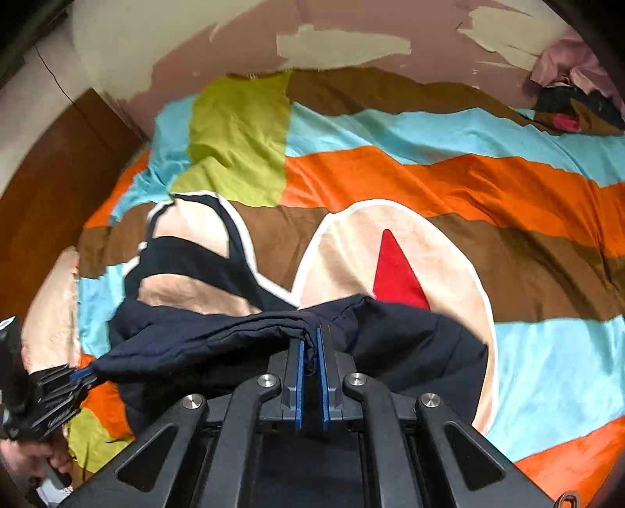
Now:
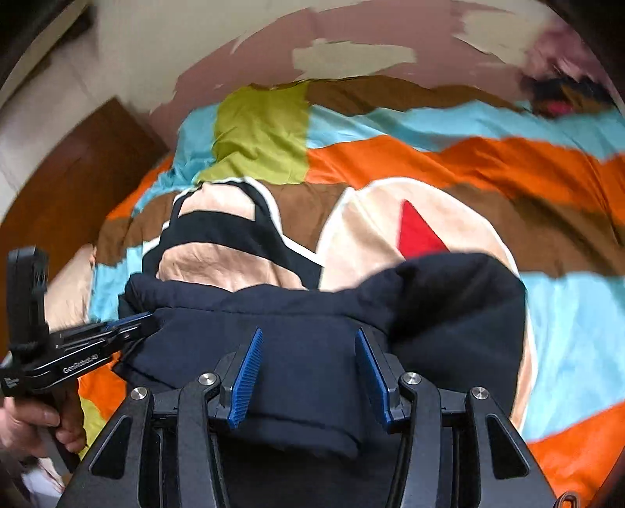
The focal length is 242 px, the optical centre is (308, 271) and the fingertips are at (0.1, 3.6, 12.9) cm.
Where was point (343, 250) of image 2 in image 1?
[319, 290]
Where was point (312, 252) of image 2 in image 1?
[287, 291]
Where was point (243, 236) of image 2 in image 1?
[218, 272]
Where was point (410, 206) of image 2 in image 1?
[391, 237]
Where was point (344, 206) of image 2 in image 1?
[321, 237]
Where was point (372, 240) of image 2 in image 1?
[348, 279]
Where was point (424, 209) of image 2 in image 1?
[406, 241]
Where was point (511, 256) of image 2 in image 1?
[489, 304]
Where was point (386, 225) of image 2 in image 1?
[364, 260]
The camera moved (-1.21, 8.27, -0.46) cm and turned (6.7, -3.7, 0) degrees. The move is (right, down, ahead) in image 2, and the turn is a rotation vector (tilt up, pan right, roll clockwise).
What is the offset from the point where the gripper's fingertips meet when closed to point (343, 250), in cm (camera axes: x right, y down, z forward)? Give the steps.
In image 1: (319, 290)
Lens distortion: small
Corrected for the turn = (319, 290) rotated by (-6.7, 3.7, 0) degrees = (335, 319)
Parallax in y = 319 - 250 = 69 px
Pixels from centre = 319 - 271 = 48 px
Depth = (focal length * move down - pixels from centre * move ahead) / parallax = (242 * 8.27 - 48 * (-0.46)) / 69 = (2001.34 - (-22.08)) / 69 = 2023.42 / 69 = 29.3 cm
Right of the camera = (x - centre x) * depth / focal length = (343 - 308) * 29.3 / 242 = 4.2 cm
Down from the camera = (y - centre y) * depth / focal length = (250 - 271) * 29.3 / 242 = -2.5 cm
From the fingertips = (right, down, depth) - fingertips = (4.2, -2.5, 29.3) - (0.1, 3.6, 12.9) = (4.1, -6.1, 16.4) cm
Between the fingers? no
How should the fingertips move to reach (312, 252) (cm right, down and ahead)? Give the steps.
In image 1: (287, 291)
Lens distortion: small
Corrected for the turn = (287, 291) rotated by (-6.7, 3.7, 0) degrees = (302, 320)
Parallax in y = 320 - 252 = 68 px
Pixels from centre = 320 - 271 = 49 px
Depth = (focal length * move down - pixels from centre * move ahead) / parallax = (242 * 8.27 - 49 * (-0.46)) / 68 = (2001.34 - (-22.54)) / 68 = 2023.88 / 68 = 29.8 cm
Right of the camera = (x - centre x) * depth / focal length = (312 - 308) * 29.8 / 242 = 0.5 cm
Down from the camera = (y - centre y) * depth / focal length = (252 - 271) * 29.8 / 242 = -2.3 cm
From the fingertips = (right, down, depth) - fingertips = (0.5, -2.3, 29.8) - (0.1, 3.6, 12.9) = (0.4, -5.9, 16.9) cm
Between the fingers? no
